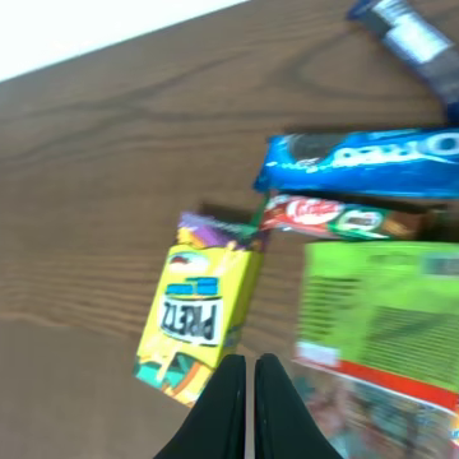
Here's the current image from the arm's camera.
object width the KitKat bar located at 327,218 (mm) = 26
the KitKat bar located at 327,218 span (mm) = 120
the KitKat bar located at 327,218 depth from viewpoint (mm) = 307
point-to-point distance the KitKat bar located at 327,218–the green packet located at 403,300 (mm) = 83
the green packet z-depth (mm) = 254
